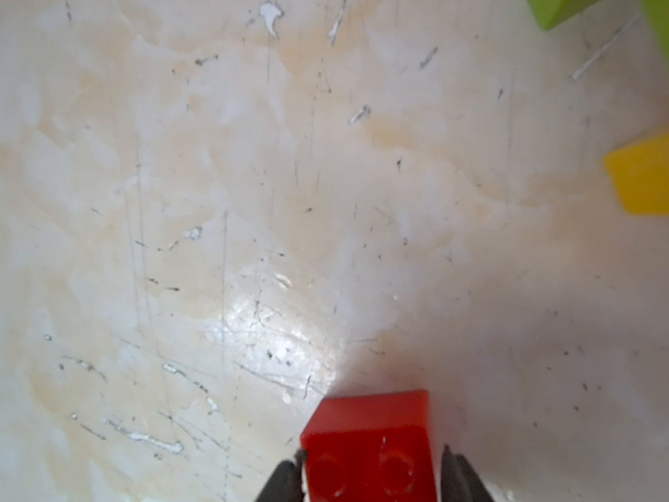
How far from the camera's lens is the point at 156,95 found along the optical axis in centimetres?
12.5

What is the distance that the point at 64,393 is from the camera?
142 mm

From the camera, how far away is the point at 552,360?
0.334ft

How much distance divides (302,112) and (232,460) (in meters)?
0.099

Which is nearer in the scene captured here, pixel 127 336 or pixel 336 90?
pixel 336 90

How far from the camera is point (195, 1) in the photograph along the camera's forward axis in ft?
0.394

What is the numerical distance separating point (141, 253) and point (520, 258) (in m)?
0.111

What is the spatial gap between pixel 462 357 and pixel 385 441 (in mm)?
31

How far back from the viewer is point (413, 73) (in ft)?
0.347

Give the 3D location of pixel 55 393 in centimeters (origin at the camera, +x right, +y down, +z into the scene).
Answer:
(-9.1, 4.4, 14.3)

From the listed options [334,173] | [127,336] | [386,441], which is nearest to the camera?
[386,441]

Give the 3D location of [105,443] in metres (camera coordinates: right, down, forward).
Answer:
(-0.073, 0.058, 0.139)

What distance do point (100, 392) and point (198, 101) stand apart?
9.2cm

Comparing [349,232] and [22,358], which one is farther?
[22,358]

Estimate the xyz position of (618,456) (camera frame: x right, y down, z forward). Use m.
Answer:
(0.074, 0.050, 0.099)

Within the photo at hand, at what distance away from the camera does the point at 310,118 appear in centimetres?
11.4

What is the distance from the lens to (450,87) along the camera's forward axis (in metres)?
0.104

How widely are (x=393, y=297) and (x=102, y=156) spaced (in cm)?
9.7

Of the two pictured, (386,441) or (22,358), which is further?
(22,358)

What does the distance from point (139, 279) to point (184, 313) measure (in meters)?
0.018

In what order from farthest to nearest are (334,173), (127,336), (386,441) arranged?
1. (127,336)
2. (334,173)
3. (386,441)

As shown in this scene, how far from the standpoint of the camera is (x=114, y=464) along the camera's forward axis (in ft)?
0.456

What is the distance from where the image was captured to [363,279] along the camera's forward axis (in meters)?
0.113
